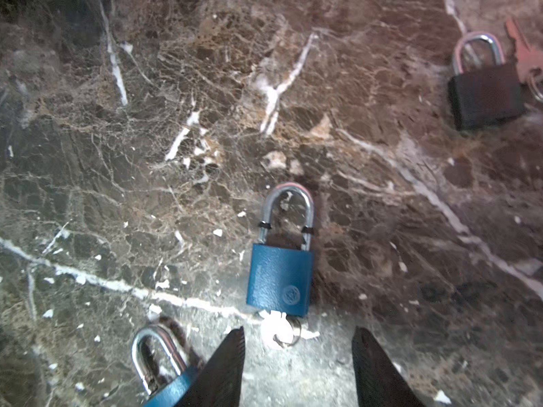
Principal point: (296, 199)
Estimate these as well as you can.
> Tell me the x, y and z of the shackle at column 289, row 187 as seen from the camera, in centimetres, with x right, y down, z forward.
(-0.4, -1.4, 14.1)
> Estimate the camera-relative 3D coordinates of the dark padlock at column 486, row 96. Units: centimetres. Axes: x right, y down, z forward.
(10.3, -5.8, 12.3)
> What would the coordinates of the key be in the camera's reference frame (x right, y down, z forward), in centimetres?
(13.3, -8.1, 12.8)
